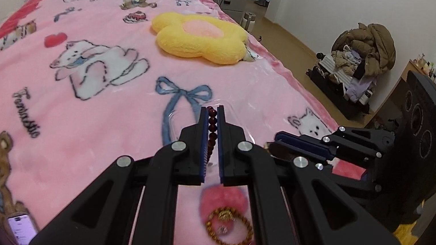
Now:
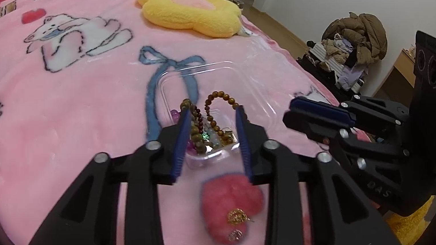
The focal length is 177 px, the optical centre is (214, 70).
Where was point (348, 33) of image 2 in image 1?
[357, 45]
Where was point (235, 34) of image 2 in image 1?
[241, 59]
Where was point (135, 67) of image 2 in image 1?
[152, 97]
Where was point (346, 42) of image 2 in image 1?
[354, 53]
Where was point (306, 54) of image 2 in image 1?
[316, 66]
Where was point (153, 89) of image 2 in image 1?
[168, 117]
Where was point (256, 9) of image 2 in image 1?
[269, 20]
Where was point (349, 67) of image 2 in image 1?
[357, 78]
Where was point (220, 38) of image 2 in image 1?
[226, 65]
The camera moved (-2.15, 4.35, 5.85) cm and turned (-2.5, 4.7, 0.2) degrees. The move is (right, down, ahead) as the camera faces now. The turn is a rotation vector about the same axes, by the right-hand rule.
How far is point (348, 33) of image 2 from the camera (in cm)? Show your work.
In image 1: (357, 45)
Lens distortion: too large to triangulate
Depth by eye ≈ 121.3 cm
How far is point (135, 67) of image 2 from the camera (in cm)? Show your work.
In image 1: (152, 97)
Lens distortion: too large to triangulate
Depth by eye ≈ 25.9 cm
